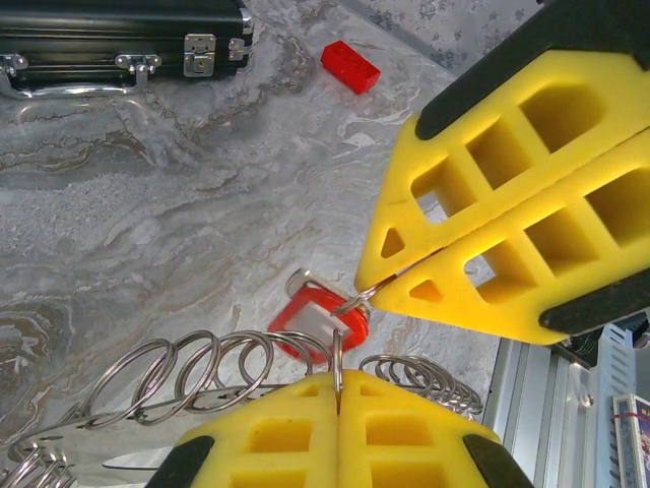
Input: Would the gripper, opening to 60 millimeters, be too small for the red block located at (339,58)?
[1] Yes
[2] No
Output: [2]
Input: In the picture, is the red block located at (339,58) further left or further right than the black case located at (55,41)?
[1] left
[2] right
Output: [2]
Input: Looking at the black case located at (55,41), would the red block located at (339,58) have to come closer to the camera or go farther from it to end up there?
[1] closer
[2] farther
Output: [1]
